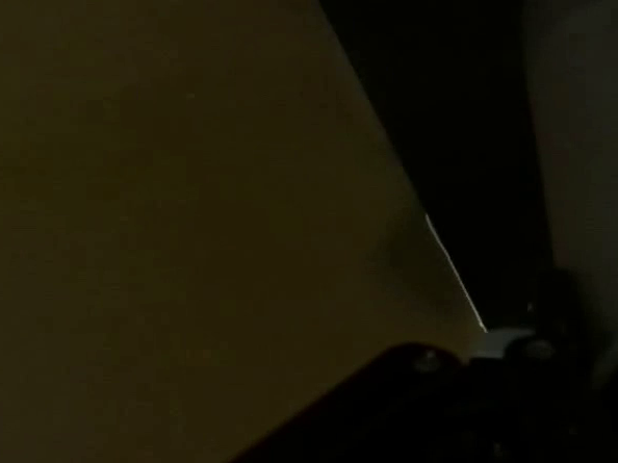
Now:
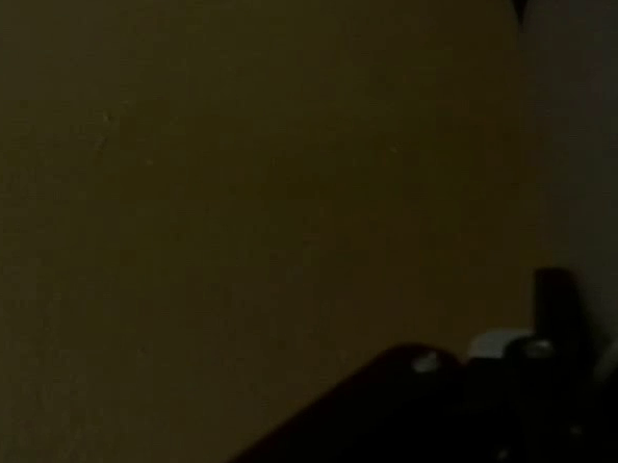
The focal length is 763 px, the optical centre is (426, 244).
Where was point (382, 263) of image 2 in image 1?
[207, 224]
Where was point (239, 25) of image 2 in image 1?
out of view
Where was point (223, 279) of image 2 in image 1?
[28, 273]
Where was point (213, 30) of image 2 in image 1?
out of view
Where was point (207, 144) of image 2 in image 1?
out of view
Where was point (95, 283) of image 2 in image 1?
out of view
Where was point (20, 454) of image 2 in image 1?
out of view
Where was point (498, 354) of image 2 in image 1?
on the gripper
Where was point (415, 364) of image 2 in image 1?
on the gripper
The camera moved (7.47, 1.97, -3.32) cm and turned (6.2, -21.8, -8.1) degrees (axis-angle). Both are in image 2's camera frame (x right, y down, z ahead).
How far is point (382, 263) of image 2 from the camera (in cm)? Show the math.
Same point in image 1: (207, 224)
Lens distortion: small
Corrected for the turn = (207, 224) rotated by (-6.2, 21.8, 8.1) degrees = (502, 297)
Parallax in x = 502 − 382 = 120 px
Pixels from centre = 502 − 426 = 76 px
Depth = (focal length × move right − pixels from centre × move ahead) / parallax = (763 × 7.47 − 76 × (-3.32)) / 120 = (5699.61 − (-252.32)) / 120 = 5951.93 / 120 = 49.6 cm
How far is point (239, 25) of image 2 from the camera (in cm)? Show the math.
Same point in image 1: out of view, so can't triangulate
Estimated depth ≈ 53.4 cm
